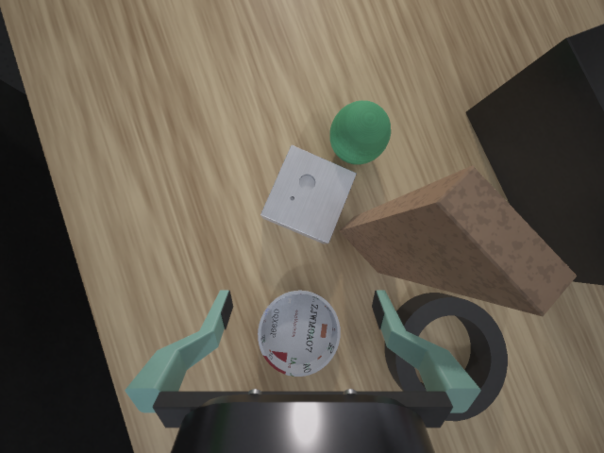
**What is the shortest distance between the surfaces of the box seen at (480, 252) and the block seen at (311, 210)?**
approx. 0.4 inches

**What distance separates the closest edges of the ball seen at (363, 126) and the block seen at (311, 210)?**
approx. 0.3 inches

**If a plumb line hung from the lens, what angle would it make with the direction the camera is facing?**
approx. 7 deg

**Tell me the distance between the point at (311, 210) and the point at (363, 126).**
approx. 3.3 inches

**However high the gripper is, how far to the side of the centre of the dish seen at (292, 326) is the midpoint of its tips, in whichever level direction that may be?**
approx. 1.9 inches

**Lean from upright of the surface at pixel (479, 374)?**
approx. 0 deg

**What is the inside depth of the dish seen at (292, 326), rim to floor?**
approx. 0.4 inches

